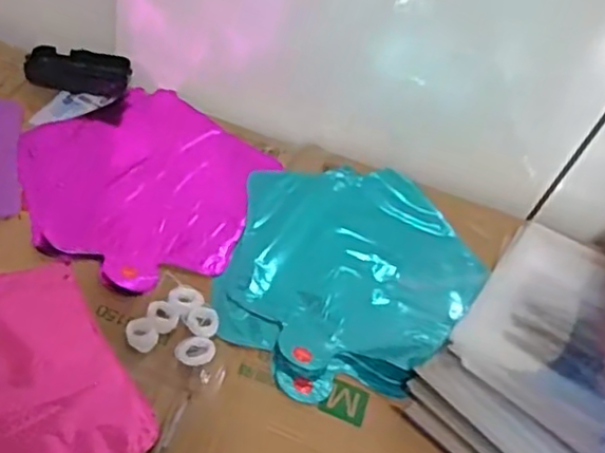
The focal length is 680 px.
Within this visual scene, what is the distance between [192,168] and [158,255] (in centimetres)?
11.9

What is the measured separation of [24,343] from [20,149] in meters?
0.234

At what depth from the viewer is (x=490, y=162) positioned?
72.3cm

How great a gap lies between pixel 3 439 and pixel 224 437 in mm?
158

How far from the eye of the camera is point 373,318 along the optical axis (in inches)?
22.86

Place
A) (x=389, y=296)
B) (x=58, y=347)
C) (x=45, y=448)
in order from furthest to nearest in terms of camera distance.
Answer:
(x=389, y=296)
(x=58, y=347)
(x=45, y=448)

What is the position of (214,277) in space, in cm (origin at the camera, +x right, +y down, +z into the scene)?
(-7.7, 4.4, 57.9)

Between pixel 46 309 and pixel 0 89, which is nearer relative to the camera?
pixel 46 309

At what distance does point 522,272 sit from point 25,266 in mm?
436

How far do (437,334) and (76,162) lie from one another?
1.183 ft

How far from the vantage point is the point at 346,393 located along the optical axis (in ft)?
1.725

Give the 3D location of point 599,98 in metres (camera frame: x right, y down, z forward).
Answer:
(0.241, -0.105, 0.665)

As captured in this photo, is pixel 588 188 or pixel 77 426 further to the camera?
pixel 588 188

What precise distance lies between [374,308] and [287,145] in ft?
0.757

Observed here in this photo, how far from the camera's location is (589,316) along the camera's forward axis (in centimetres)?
64.3

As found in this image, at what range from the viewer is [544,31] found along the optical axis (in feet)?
2.147

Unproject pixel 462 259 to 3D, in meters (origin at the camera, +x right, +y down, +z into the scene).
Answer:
(0.134, 0.032, 0.651)

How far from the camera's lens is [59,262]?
0.545 metres

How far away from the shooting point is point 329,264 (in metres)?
0.617

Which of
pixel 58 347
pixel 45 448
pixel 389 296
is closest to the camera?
pixel 45 448

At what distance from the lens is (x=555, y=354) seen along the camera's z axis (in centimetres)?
60.3

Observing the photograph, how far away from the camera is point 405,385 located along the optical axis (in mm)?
538

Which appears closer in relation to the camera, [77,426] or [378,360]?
[77,426]
